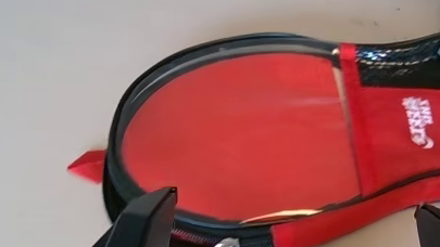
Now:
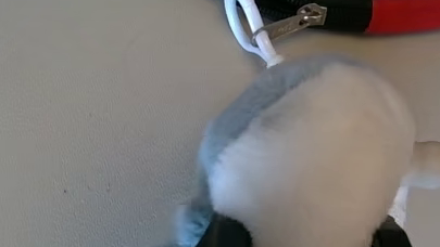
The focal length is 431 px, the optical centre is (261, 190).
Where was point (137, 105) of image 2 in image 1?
out of view
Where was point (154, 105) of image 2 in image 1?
out of view
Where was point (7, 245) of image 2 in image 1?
out of view
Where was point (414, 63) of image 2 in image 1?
out of view
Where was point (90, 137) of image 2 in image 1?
out of view
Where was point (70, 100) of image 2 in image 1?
out of view
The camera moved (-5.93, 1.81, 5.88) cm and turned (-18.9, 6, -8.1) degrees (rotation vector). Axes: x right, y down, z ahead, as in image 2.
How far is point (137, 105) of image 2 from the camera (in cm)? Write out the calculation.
Same point in image 1: out of view, so can't triangulate
Depth by eye ≈ 16.3 cm
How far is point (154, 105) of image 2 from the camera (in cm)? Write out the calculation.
Same point in image 1: out of view, so can't triangulate
Depth by eye ≈ 16.4 cm
